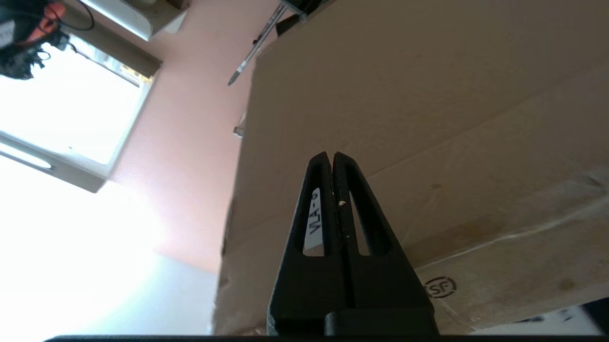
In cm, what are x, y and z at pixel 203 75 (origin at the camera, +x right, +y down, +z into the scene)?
(-45.4, -42.8, 135.3)

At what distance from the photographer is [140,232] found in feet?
5.95

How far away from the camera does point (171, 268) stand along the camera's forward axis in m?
1.97

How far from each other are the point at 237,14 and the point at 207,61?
0.23m

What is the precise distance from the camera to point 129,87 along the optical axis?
1356 mm

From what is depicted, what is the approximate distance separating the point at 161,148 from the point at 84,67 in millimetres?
464

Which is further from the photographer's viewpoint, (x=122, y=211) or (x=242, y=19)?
(x=122, y=211)

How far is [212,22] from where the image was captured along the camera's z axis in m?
1.24

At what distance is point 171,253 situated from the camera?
76.06 inches

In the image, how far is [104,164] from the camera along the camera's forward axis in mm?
1553

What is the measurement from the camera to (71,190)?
5.270 ft

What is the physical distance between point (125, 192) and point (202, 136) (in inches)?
22.35

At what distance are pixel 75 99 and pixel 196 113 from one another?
0.53 meters

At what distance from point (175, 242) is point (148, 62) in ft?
3.56

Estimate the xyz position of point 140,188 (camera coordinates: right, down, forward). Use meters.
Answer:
(-0.897, 0.088, 1.650)

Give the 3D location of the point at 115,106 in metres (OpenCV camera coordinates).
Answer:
(-0.880, -0.303, 1.401)

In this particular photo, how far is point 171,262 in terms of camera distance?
1980 millimetres

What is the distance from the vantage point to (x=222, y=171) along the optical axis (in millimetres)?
1636

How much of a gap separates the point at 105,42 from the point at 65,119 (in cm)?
48.8
